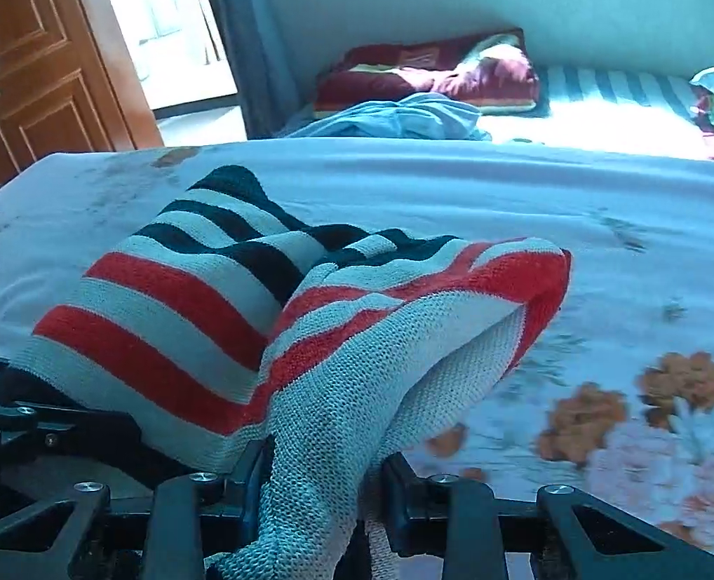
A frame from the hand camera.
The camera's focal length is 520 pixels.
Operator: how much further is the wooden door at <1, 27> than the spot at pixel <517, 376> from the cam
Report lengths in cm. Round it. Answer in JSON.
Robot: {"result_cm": 139}
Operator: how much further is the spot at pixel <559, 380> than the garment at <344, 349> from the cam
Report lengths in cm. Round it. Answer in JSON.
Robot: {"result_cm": 15}
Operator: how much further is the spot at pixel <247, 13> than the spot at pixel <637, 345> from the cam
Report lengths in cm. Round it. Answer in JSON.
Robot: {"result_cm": 144}
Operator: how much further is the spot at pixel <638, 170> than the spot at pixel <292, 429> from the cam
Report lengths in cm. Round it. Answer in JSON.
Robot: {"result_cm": 30}
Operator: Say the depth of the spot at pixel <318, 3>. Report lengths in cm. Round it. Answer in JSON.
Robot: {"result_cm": 175}
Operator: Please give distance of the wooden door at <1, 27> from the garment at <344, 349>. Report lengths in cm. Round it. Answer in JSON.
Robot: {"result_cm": 247}
